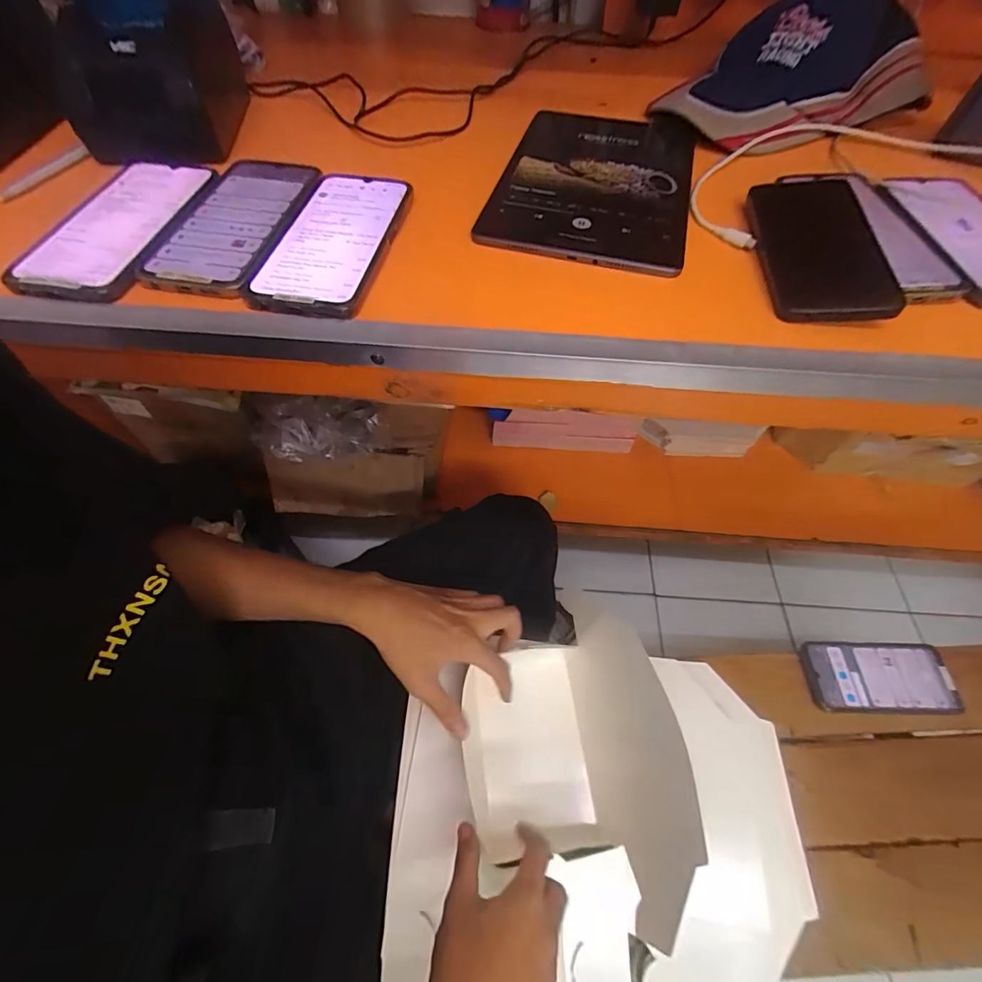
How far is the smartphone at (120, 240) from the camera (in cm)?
34.3
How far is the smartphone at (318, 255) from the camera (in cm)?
34.2
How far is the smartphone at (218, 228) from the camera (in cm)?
35.0
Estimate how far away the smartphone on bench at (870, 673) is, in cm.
54.9
